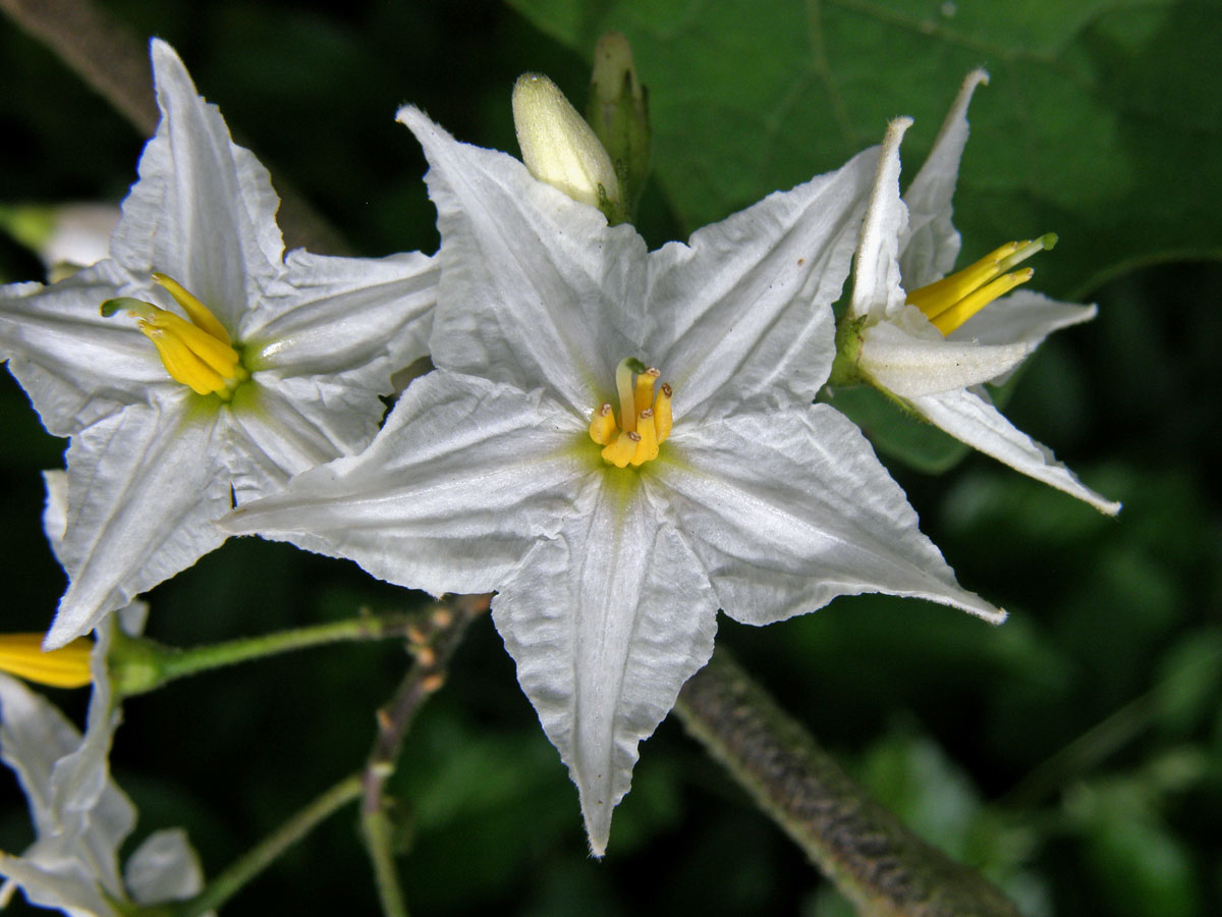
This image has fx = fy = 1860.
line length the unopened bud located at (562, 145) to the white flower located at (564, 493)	1.6 centimeters
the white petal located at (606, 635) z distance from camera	8.3 centimeters
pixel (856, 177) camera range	8.1 centimeters
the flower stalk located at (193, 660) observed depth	9.7 centimeters
